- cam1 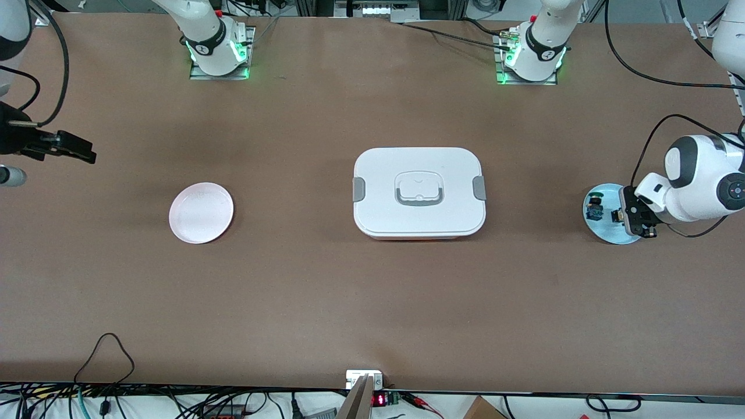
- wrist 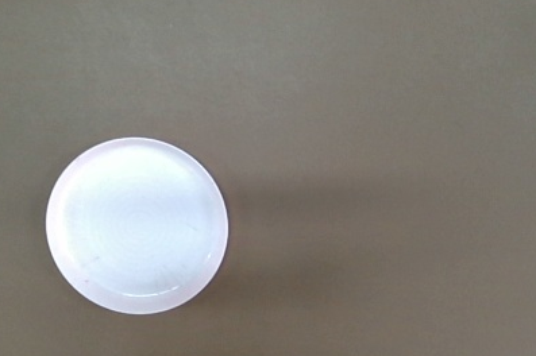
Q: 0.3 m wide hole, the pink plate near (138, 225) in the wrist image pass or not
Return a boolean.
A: true
